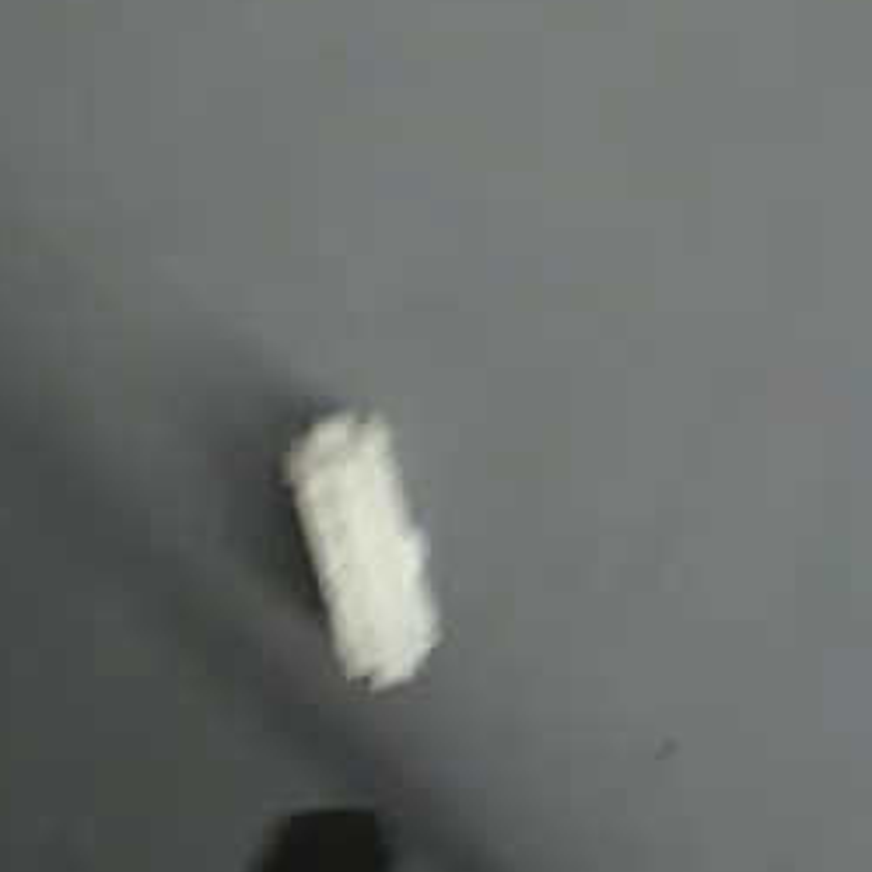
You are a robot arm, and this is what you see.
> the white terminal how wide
1.2 centimetres
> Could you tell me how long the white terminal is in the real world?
3.2 centimetres
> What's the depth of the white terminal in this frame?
23.9 centimetres
